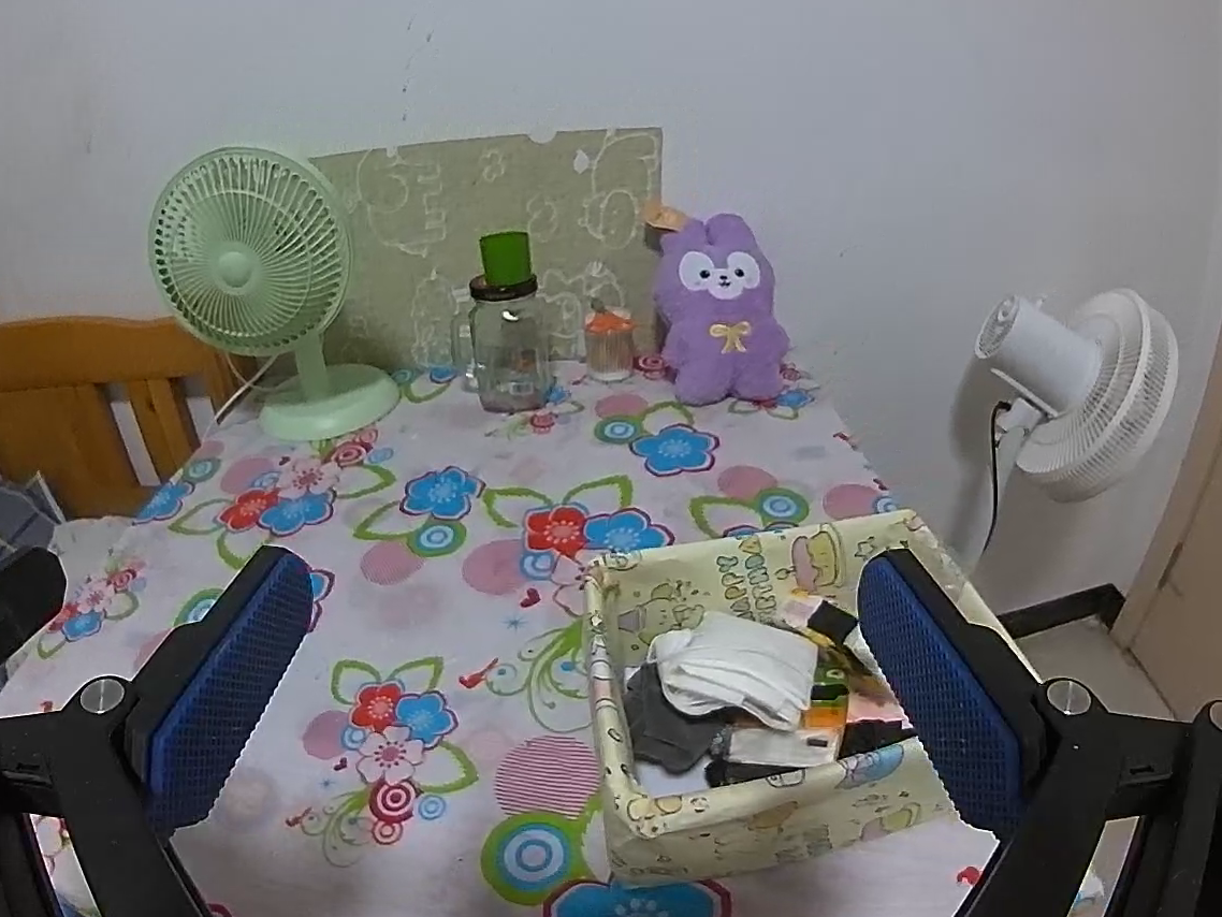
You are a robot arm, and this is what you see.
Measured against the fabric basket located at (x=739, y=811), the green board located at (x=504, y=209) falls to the left in the image.
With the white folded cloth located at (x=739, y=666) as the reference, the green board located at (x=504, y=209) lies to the left in the picture.
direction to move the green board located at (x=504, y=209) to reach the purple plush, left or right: right
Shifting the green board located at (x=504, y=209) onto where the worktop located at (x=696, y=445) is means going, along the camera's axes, 20.1 cm to the right, 26.1 cm down and 14.7 cm back.
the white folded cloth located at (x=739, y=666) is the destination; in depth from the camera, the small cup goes closer
